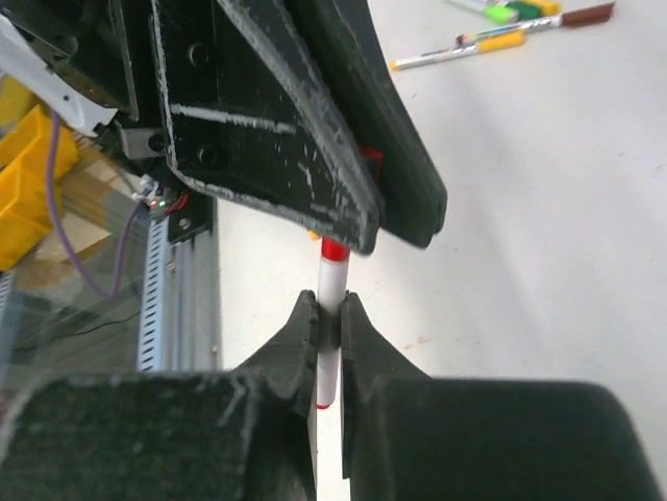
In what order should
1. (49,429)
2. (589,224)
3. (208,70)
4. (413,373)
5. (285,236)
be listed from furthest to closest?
(285,236) > (589,224) > (208,70) > (413,373) > (49,429)

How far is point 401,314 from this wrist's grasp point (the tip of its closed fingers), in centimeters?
20.5

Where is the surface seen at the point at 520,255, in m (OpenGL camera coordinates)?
(0.146, -0.001, -0.318)

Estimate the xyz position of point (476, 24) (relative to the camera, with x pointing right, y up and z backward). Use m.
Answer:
(0.155, 0.250, -0.440)

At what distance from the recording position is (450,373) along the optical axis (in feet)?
1.00

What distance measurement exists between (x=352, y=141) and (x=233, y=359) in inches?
13.91

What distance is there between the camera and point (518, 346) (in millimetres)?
293

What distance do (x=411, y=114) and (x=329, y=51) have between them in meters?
0.35

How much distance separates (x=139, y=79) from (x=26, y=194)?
680 mm

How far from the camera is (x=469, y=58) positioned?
0.42 m

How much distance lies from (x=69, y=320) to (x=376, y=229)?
0.65 meters

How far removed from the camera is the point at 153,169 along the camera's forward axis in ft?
1.71

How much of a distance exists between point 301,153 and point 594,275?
0.27m

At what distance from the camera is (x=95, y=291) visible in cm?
58.8

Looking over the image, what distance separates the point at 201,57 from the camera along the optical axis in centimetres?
12.2

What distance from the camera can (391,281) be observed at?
361mm

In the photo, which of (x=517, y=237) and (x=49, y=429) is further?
(x=517, y=237)

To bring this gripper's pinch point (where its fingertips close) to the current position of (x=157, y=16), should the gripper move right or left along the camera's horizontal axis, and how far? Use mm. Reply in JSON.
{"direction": "left", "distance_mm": 48}

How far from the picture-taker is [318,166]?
0.325 ft

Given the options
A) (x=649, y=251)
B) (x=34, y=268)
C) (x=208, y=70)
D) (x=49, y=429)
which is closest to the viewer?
(x=49, y=429)

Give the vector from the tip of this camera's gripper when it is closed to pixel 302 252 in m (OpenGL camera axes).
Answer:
(-0.032, 0.019, -0.272)

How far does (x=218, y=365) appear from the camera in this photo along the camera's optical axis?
0.41 metres

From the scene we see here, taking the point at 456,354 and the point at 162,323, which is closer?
the point at 456,354

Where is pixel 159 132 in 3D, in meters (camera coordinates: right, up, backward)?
(-0.061, 0.042, -0.139)

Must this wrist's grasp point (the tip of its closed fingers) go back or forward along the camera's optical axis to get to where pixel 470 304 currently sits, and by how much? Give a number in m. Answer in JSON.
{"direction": "forward", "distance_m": 0.171}

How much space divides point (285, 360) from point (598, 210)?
309 millimetres

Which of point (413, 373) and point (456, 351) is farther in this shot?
point (456, 351)
